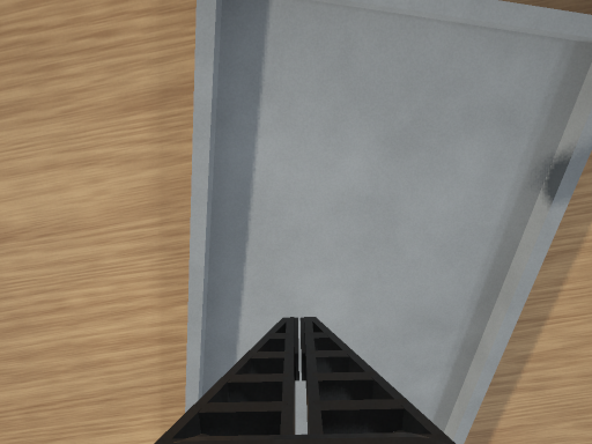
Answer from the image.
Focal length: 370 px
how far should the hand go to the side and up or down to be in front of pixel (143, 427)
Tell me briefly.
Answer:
You point straight at pixel (143, 427) after moving 9.4 cm left and 11.7 cm down.
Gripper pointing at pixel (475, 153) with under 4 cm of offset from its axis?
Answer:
nope
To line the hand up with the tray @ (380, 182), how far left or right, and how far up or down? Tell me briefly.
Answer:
Before approaching the tray @ (380, 182), the arm must first move 3.7 cm right and 4.0 cm up.
